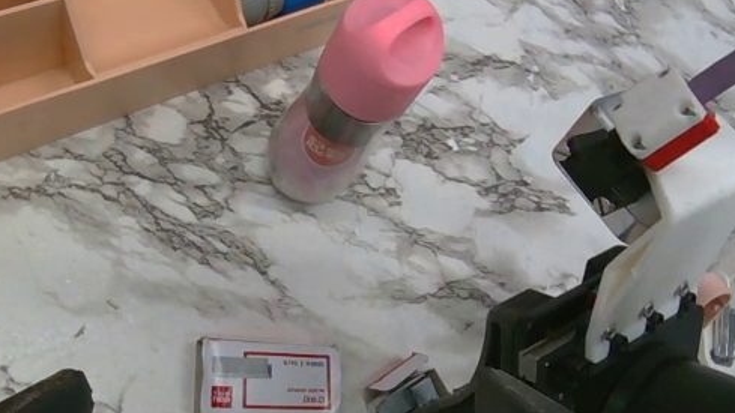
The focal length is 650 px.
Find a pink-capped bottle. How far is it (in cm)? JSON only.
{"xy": [384, 48], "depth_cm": 23.3}
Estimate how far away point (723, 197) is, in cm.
17.7
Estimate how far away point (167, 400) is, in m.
0.307
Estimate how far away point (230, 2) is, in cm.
32.0
